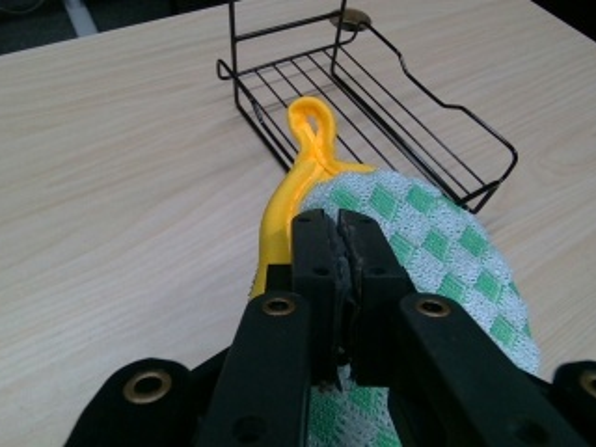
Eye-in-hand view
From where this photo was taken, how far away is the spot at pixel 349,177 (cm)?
Approximately 14.2 centimetres
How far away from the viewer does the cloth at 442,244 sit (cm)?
Approximately 13.5 centimetres
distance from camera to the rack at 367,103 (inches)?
Approximately 15.0 inches
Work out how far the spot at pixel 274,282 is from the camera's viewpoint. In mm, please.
Approximately 88 millimetres
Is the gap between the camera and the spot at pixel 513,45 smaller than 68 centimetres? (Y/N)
Y
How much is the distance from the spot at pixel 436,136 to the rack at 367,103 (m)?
Approximately 0.071 metres
